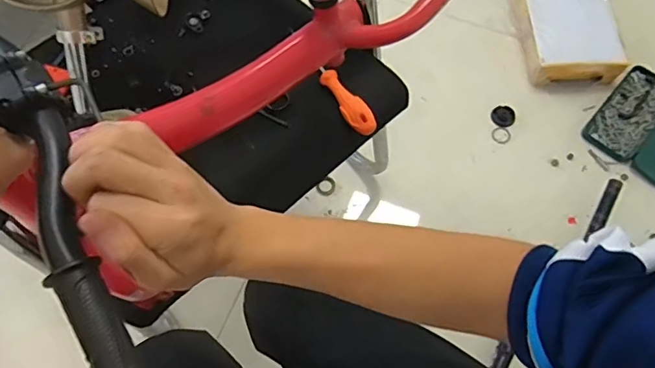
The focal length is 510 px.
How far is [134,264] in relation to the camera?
0.285 metres

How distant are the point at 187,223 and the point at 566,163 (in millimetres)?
984

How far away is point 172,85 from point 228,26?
130 millimetres

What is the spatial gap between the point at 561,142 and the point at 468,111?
20.4 cm

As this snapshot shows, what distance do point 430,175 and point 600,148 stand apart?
35.7 cm

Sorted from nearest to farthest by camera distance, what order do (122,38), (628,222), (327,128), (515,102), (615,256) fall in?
(615,256), (327,128), (122,38), (628,222), (515,102)

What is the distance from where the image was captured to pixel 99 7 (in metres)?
0.769

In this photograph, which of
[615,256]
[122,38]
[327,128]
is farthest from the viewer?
[122,38]

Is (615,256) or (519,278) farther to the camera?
(519,278)

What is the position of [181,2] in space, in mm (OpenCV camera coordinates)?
(-214, -265, 746)

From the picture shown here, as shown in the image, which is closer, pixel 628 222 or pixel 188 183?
pixel 188 183

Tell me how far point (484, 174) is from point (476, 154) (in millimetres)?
47

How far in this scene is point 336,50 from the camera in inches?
20.99

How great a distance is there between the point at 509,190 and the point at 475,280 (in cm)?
80.4

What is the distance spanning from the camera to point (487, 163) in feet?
3.583

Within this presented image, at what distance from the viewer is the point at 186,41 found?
28.12 inches

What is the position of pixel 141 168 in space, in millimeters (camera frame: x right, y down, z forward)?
(-104, -9, 285)

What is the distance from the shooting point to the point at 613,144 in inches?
42.29

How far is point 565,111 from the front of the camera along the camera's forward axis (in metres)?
1.092

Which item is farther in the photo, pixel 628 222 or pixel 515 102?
pixel 515 102

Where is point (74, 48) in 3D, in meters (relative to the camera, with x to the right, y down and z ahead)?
(-0.281, -0.151, 0.567)

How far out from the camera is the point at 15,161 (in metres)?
0.314

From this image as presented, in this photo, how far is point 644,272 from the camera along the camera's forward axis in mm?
276
